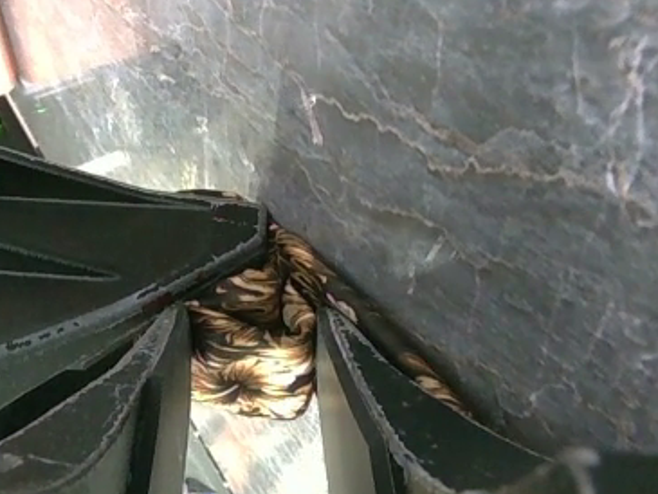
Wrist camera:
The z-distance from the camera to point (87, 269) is 0.145 meters.
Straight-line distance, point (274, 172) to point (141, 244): 0.033 meters.
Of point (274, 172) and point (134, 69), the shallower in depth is point (274, 172).
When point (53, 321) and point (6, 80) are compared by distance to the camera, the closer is point (53, 321).
